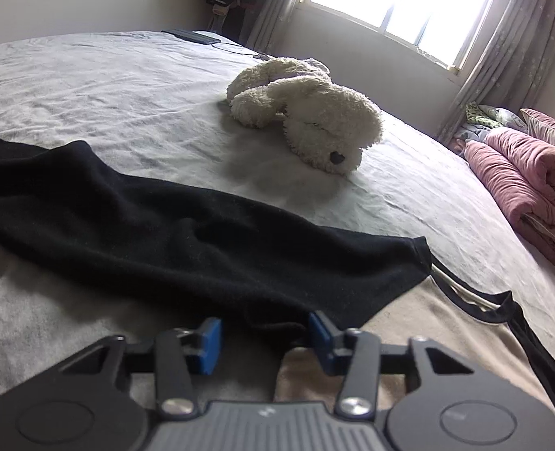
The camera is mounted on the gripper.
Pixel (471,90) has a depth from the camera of 1703 millimeters.
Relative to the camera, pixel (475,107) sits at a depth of 1687 millimeters.
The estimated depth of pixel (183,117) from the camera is 344 millimeters.
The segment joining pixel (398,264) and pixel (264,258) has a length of 130 millimeters.
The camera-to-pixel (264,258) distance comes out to 198 millimeters.
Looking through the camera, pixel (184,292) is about 144 millimeters away.
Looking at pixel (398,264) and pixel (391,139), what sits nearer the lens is pixel (398,264).
